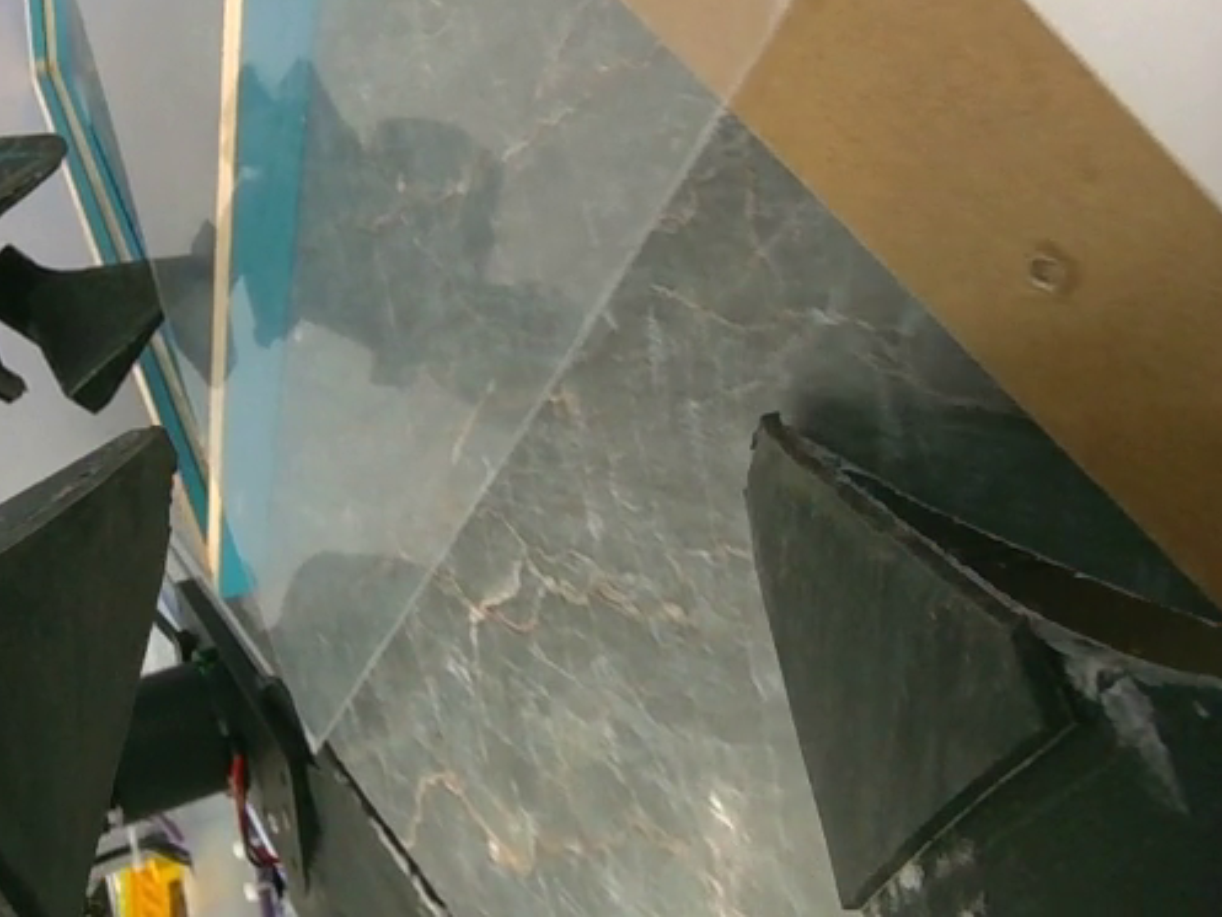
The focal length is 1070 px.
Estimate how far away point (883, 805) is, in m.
0.10
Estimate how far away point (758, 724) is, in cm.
16.5
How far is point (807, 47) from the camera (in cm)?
12.8
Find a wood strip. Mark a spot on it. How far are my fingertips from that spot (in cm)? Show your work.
Where the fingertips would meet: at (457, 450), depth: about 15.0 cm
Wood strip: at (920, 99), depth: about 11.5 cm
Ahead = object depth - fingertip depth = 11.5 - 15.0 = -3.5 cm
Right of the fingertips: about 5.1 cm
Down from the fingertips: about -4.2 cm
Total distance = sqrt(ahead^2 + right^2 + down^2) = sqrt((-3.5)^2 + 5.1^2 + (-4.2)^2) = 7.5 cm
